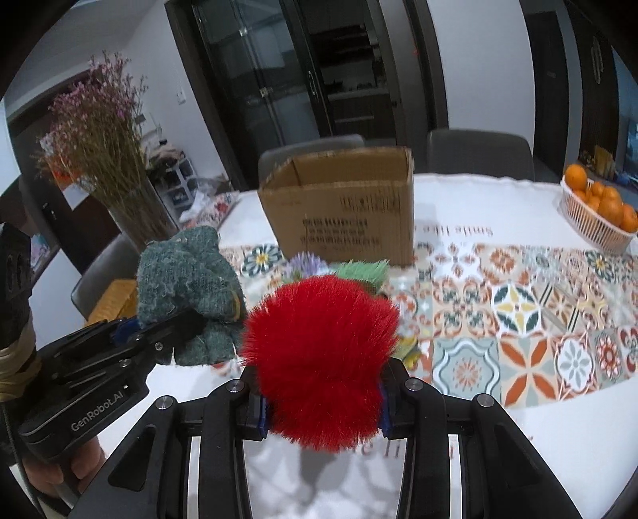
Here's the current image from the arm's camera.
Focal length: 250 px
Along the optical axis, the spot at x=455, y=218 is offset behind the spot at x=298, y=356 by 366 millimeters.
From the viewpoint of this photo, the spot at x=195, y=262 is 151 millimeters away.
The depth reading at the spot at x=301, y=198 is 342 millimeters.
